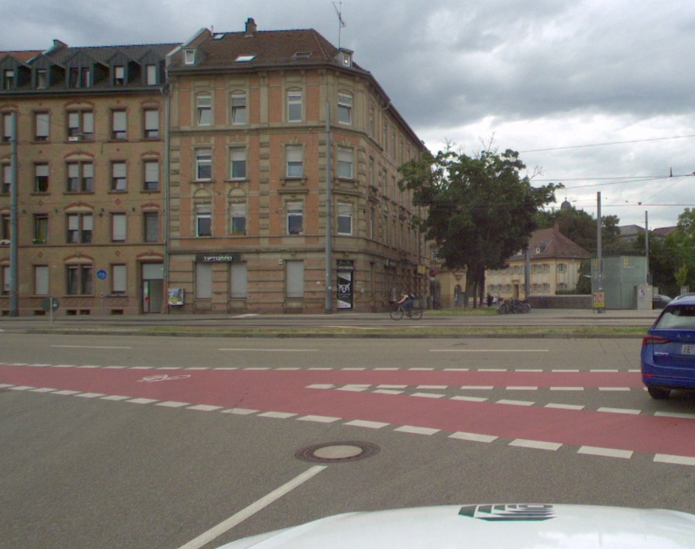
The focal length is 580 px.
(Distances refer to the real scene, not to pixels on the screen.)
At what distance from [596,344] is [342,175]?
27000mm

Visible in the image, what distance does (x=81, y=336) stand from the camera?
22.9 m

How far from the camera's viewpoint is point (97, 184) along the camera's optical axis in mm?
42523

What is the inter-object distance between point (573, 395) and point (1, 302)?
44.2m

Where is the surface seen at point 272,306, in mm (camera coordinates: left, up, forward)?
(4130, -1998, 38325)

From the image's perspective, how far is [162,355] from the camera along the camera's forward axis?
16020 millimetres

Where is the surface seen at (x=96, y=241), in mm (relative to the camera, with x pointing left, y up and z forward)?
(15142, 2020, 42418)

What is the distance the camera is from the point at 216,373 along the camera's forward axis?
1229 cm

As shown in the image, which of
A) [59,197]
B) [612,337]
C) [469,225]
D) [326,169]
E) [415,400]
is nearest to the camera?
[415,400]

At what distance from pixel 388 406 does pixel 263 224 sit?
3187 cm

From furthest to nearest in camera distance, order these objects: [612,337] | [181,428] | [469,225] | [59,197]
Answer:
[59,197] → [469,225] → [612,337] → [181,428]

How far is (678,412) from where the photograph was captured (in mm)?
6188

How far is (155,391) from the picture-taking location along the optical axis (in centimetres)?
1040

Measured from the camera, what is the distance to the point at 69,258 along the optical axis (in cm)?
4300

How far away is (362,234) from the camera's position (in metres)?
38.4

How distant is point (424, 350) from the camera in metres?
14.2

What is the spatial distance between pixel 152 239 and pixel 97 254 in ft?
12.1

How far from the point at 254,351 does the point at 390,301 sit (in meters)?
29.7

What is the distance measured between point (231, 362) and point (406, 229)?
38.4 m

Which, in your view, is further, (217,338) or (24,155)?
(24,155)

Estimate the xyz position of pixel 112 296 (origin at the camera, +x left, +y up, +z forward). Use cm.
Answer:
(1409, -143, 4186)

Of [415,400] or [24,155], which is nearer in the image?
[415,400]

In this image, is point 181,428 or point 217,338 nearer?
point 181,428
